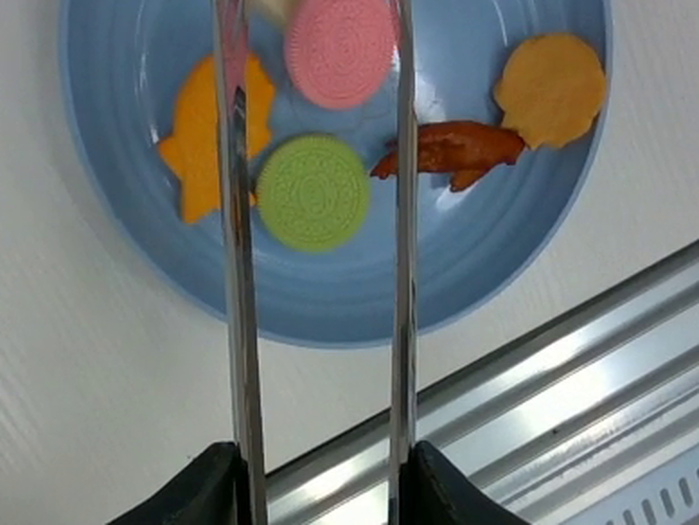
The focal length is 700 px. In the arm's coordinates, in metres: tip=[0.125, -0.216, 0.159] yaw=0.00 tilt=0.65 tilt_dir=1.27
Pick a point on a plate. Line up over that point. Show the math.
Plate: pixel (487, 241)
Spot straight below the gripper: (253, 334)
Error right in the image ≈ 0.098 m
Error up in the image ≈ 0.032 m
Image right, in the arm's axes = (cos(yaw), sin(yaw)) = (cos(0.00), sin(0.00)) = (1.000, 0.000)
Image up, in the arm's axes = (-sin(yaw), cos(yaw)) = (0.000, 1.000)
Move = error right × image right + error up × image up = 0.098 × (1.000, 0.000) + 0.032 × (0.000, 1.000) = (0.098, 0.032) m
New position = tip + move = (0.125, -0.216) + (0.098, 0.032) = (0.223, -0.184) m
Length of the move = √(0.098² + 0.032²) = 0.103 m
Lined up before moving (within 0.02 m)? 0.103 ≥ 0.02, so no
